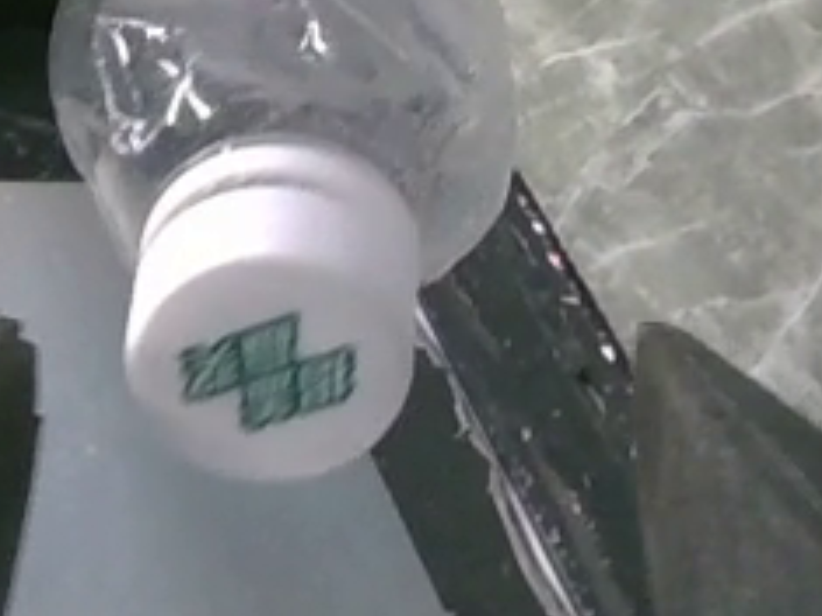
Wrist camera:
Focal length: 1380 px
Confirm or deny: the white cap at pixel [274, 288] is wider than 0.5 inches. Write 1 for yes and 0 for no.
1
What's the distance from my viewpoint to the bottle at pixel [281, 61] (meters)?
0.165
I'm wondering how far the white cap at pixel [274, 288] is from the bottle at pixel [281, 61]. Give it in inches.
1.5
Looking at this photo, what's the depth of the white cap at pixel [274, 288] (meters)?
0.134
